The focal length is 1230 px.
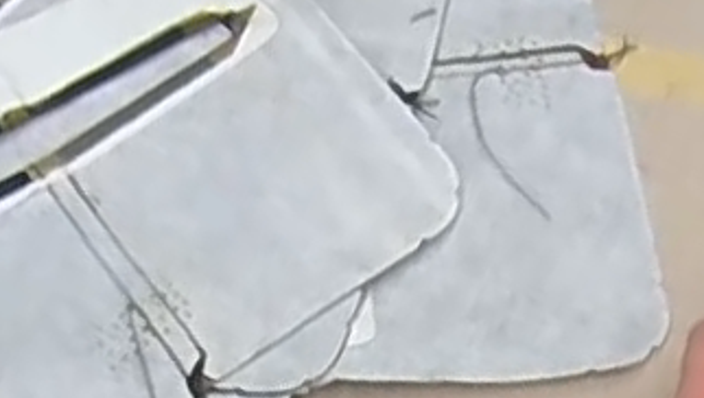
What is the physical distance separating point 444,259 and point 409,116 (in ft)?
0.146

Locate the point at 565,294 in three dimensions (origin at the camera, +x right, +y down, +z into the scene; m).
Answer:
(0.058, 0.026, 0.338)

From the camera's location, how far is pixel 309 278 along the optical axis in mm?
335

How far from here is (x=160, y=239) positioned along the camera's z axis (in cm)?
34.3

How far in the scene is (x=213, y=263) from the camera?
33.8 centimetres

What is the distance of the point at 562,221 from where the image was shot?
0.350 meters

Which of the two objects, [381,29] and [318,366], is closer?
[318,366]

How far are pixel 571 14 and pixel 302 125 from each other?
9.6 cm

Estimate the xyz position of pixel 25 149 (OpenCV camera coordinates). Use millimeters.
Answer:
(-95, -14, 357)

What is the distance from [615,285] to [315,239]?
8.3 cm

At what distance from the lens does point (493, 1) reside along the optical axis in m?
0.395

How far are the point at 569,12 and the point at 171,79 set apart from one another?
126 mm

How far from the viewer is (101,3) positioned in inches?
15.00

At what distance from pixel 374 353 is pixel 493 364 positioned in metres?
0.031

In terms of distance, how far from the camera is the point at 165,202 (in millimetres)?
350

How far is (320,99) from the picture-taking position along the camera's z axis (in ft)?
1.196

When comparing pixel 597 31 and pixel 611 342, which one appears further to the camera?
pixel 597 31

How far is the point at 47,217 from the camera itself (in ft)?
1.138

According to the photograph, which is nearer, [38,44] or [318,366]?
[318,366]

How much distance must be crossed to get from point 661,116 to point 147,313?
16.1cm

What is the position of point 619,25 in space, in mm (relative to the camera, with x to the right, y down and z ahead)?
(83, -54, 388)
